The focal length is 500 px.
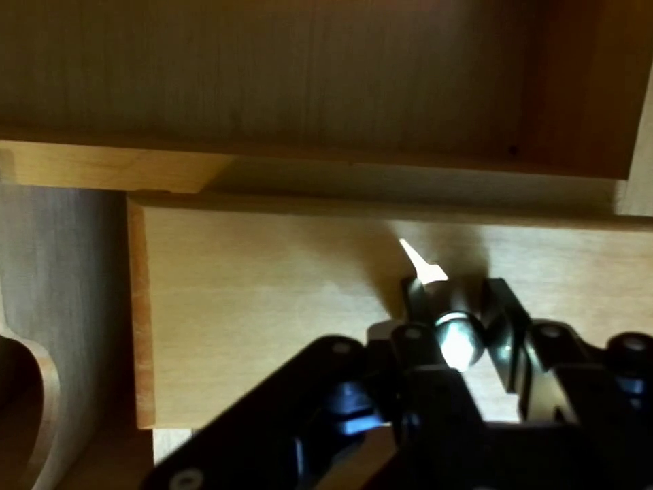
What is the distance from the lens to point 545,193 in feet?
0.723

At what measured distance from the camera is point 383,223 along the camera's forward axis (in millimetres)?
166

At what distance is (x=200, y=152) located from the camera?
0.221 m

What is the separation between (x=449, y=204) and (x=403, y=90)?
6.07 inches

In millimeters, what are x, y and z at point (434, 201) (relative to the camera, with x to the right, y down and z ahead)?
(49, -20, 222)

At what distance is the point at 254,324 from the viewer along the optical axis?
17.3cm

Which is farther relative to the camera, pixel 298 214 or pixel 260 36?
pixel 260 36

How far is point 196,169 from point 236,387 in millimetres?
95

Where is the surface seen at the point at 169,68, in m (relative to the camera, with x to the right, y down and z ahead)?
(-0.105, -0.118, 0.345)

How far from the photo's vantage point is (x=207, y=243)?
0.167 metres

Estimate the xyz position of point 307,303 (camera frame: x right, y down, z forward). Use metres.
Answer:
(-0.006, 0.020, 0.172)

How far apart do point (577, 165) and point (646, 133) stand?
0.051 metres

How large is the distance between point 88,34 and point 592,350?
0.353 meters

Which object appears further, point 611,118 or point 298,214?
point 611,118

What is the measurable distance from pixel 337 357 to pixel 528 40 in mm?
315

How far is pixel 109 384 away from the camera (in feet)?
1.076

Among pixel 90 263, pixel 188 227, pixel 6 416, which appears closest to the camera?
pixel 188 227

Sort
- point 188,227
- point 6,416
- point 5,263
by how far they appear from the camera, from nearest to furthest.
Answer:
point 188,227 → point 5,263 → point 6,416

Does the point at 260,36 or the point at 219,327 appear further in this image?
the point at 260,36

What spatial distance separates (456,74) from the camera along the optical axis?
346 millimetres

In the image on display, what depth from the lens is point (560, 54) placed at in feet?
0.948

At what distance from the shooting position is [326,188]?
0.720 feet

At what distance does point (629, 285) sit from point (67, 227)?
0.265 meters
